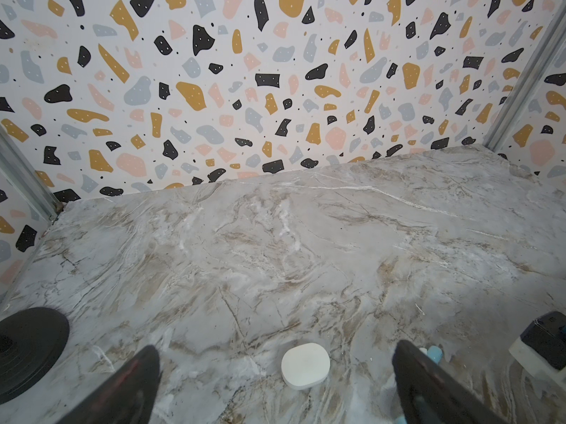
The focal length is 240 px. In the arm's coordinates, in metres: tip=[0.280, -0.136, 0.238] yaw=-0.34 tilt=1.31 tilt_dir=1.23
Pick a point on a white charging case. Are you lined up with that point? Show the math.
White charging case: at (305, 365)
Where the gripper would land if lowered straight down: below the picture
Error right in the picture ≈ 0.035 m
Error up in the picture ≈ 0.064 m
Picture right, in the arm's axes = (cos(yaw), sin(yaw)) = (cos(-0.34), sin(-0.34)) = (0.943, -0.333)
Picture up, in the arm's axes = (-sin(yaw), cos(yaw)) = (0.333, 0.943)
Move = error right * picture right + error up * picture up = 0.035 * (0.943, -0.333) + 0.064 * (0.333, 0.943) = (0.054, 0.049) m
Goal = tip + move = (0.280, -0.136) + (0.054, 0.049) = (0.334, -0.087) m
Distance to move = sqrt(0.054^2 + 0.049^2) = 0.073 m
Lined up (within 0.02 m)? 0.073 >= 0.02, so no
